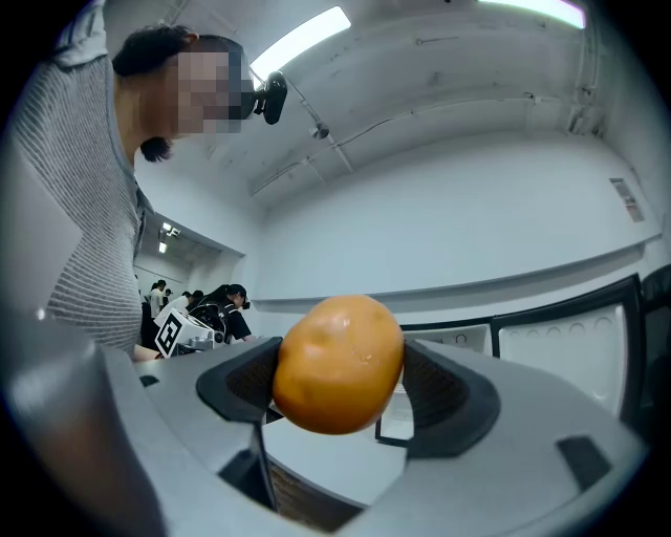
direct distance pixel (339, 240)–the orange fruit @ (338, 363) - 1587 millimetres
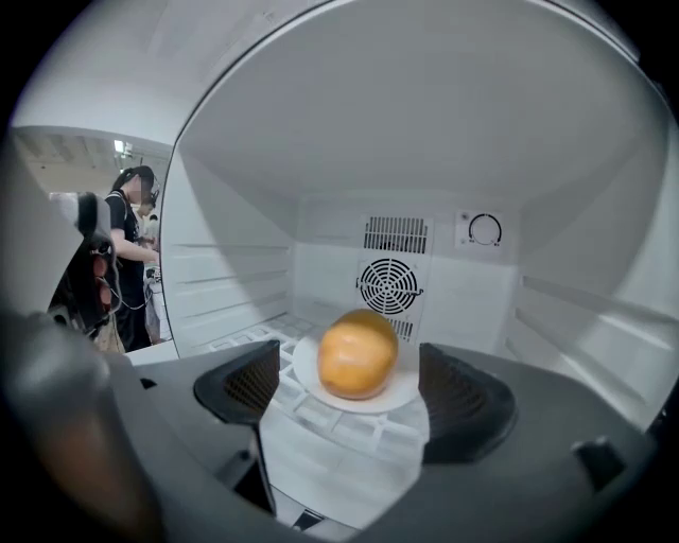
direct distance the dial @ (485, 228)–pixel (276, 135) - 279 millimetres
